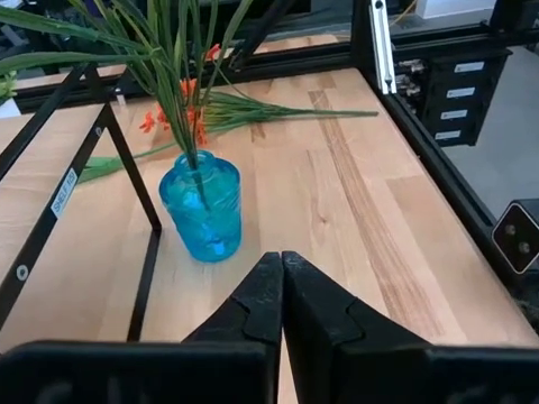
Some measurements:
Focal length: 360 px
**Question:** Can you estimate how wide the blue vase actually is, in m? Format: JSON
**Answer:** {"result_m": 0.06}

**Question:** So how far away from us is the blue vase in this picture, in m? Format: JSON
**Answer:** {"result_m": 0.30}

